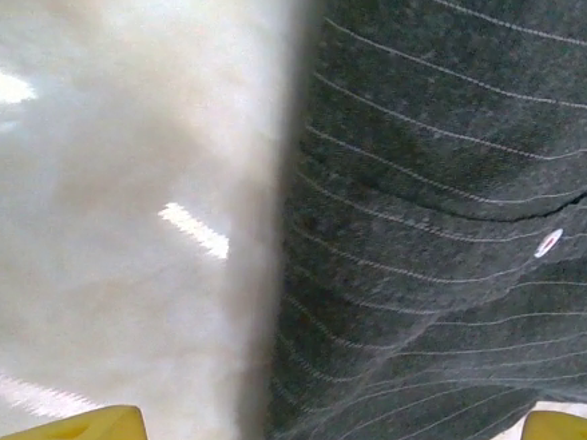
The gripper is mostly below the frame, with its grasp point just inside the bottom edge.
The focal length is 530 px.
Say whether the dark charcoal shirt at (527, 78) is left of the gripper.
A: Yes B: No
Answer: B: No
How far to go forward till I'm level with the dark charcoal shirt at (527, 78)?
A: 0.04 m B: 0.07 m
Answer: A: 0.04 m
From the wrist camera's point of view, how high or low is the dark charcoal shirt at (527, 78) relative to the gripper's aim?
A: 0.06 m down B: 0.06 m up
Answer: B: 0.06 m up
